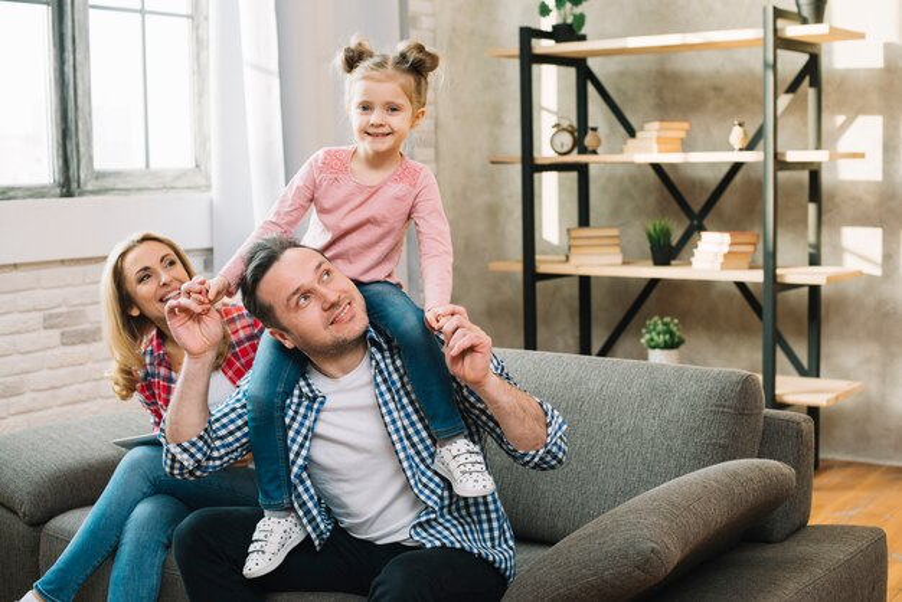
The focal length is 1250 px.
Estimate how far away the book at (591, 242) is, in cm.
494.1
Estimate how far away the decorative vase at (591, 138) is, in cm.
494.9
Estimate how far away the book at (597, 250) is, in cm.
494.1
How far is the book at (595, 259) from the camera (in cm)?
493.8
